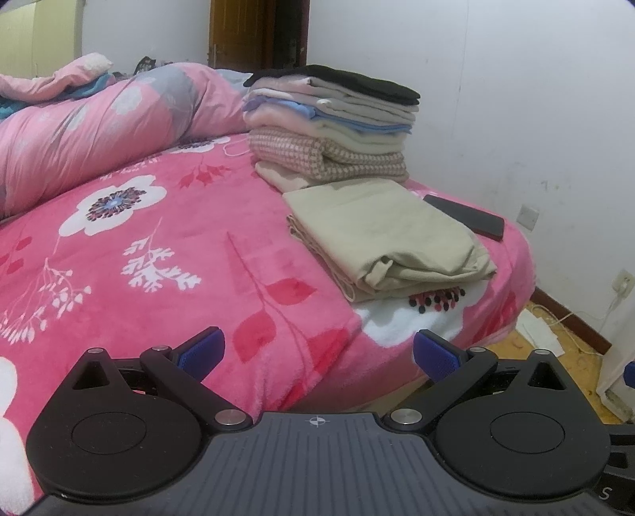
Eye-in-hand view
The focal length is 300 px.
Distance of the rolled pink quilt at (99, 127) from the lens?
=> ~53.5 cm
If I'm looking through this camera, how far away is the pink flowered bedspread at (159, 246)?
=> ~37.6 cm
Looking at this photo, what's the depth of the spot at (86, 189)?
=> ~54.1 cm
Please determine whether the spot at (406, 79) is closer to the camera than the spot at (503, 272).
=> nope
